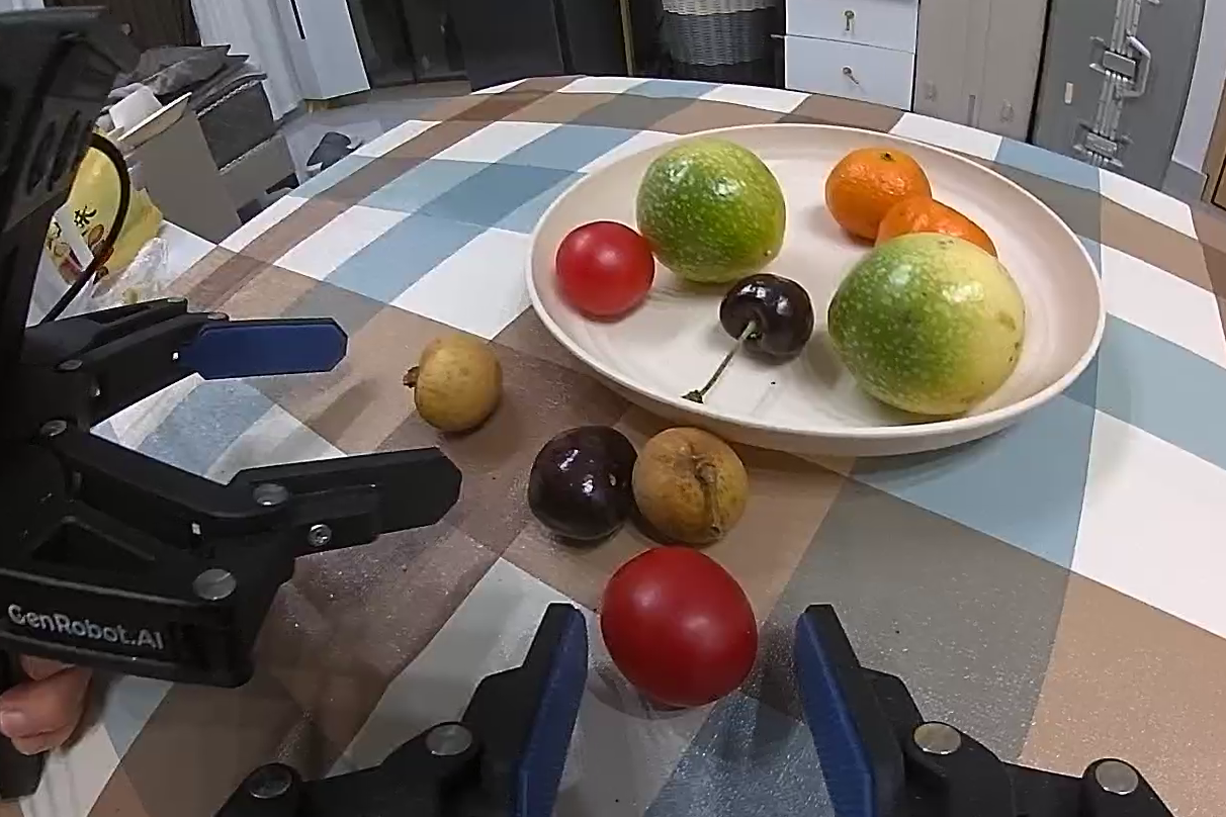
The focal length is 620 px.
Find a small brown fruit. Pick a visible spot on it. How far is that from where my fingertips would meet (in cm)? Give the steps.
Where the fingertips would meet: at (693, 643), depth ≈ 12.9 cm
Small brown fruit: at (689, 480), depth ≈ 13.4 cm
Forward = object depth - fingertip depth = 13.4 - 12.9 = 0.5 cm
Right of the fingertips ≈ -0.1 cm
Down from the fingertips ≈ -3.5 cm
Straight-line distance = sqrt(forward^2 + right^2 + down^2) = sqrt(0.5^2 + (-0.1)^2 + (-3.5)^2) = 3.5 cm
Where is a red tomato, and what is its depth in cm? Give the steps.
Pixel: (678, 622)
Edge pixels: (635, 557), (722, 696)
Size in the image = sqrt((722 - 635)^2 + (696 - 557)^2) = 164 px
Actual size ≈ 3.1 cm
Distance = focal length * actual size / size in the image = 620 * 3.1 / 164 = 11.7 cm
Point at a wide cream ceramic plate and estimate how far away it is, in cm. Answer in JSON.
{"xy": [655, 353], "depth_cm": 19.0}
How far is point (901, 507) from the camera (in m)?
0.15
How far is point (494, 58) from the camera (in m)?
1.73
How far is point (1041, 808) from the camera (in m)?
0.06
